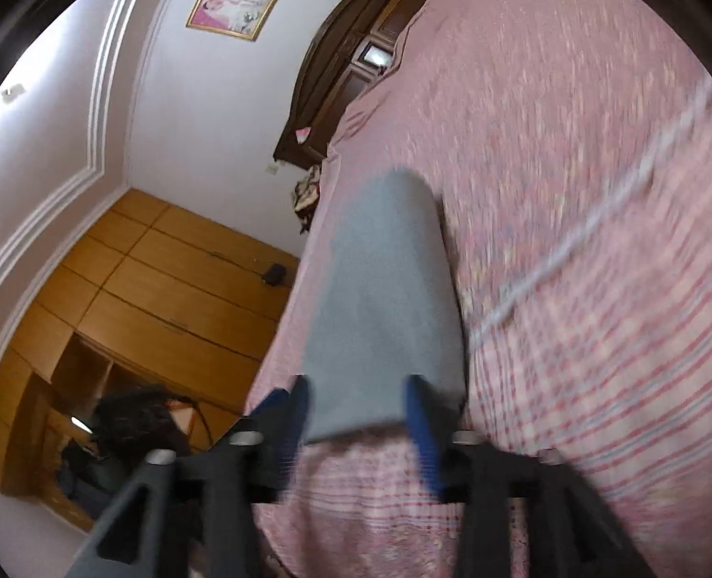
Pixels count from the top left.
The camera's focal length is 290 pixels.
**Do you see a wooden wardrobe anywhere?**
yes

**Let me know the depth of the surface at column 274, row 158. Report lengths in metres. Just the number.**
2.41

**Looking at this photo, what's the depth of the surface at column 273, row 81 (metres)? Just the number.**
1.94

